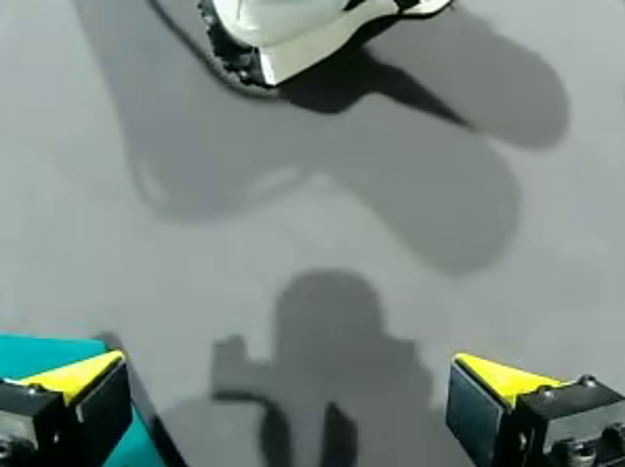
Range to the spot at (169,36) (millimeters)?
Estimated at 325 millimeters.

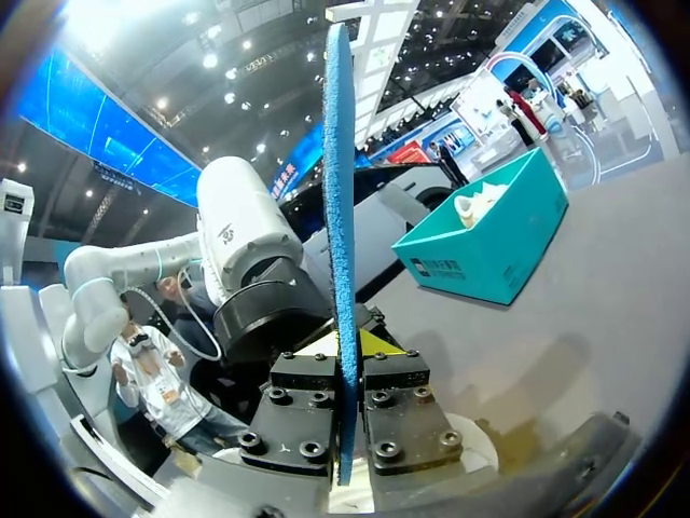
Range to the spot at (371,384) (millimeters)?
Estimated at 73 millimeters.

